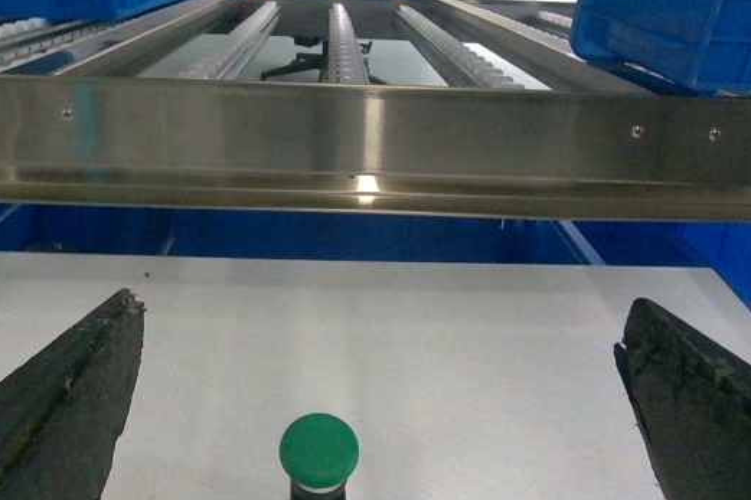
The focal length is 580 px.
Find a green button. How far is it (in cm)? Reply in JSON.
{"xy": [319, 448], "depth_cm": 26.9}
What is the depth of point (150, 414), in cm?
36.9
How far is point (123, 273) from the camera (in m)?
0.488
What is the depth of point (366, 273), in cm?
50.2
